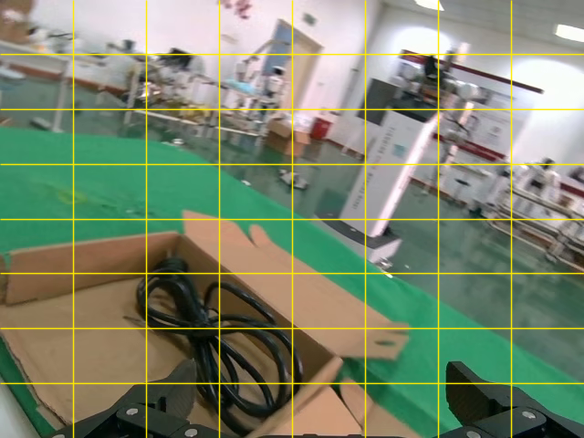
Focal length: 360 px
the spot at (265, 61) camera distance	582.2 centimetres
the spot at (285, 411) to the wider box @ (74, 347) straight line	18.3 centimetres
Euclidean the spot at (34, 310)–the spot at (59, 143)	48.4 centimetres
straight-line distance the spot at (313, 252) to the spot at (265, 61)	583.0 centimetres
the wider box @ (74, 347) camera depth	29.3 centimetres
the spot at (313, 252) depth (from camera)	66.1 centimetres
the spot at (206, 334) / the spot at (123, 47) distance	464.4 centimetres
